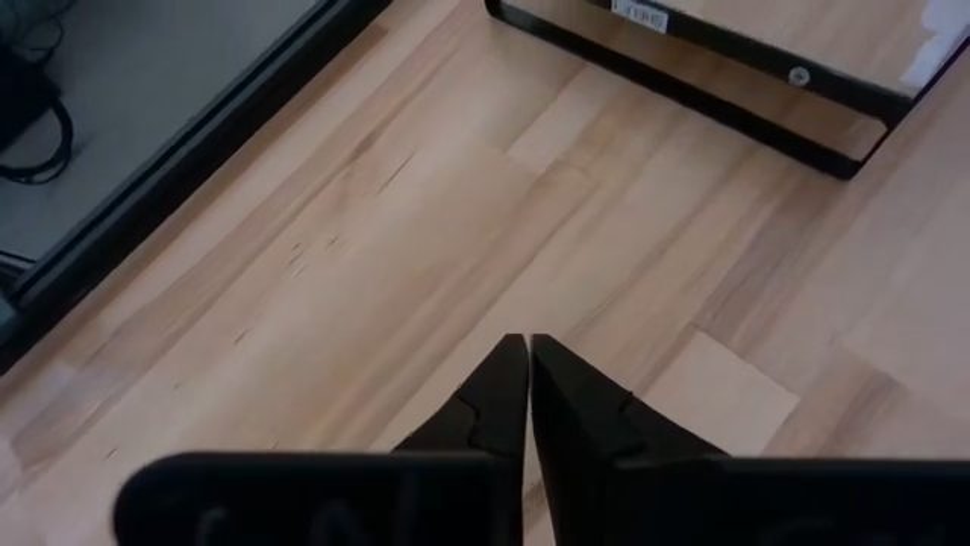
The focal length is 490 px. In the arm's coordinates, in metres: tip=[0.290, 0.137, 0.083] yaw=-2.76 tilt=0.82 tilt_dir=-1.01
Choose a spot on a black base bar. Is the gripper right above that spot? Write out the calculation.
Black base bar: at (49, 290)
Spot straight below the gripper: (561, 429)
Offset right in the picture ≈ -0.258 m
Offset up in the picture ≈ 0.074 m
Picture right, in the arm's axes = (cos(yaw), sin(yaw)) = (cos(-2.76), sin(-2.76)) = (-0.928, -0.372)
Picture up, in the arm's axes = (-sin(yaw), cos(yaw)) = (0.372, -0.928)
Move = offset right × picture right + offset up × picture up = -0.258 × (-0.928, -0.372) + 0.074 × (0.372, -0.928) = (0.267, 0.027) m
New position = tip + move = (0.290, 0.137) + (0.267, 0.027) = (0.557, 0.164) m
Length of the move = √(0.267² + 0.027²) = 0.268 m
Lined up (within 0.02 m)? 0.268 ≥ 0.02, so no
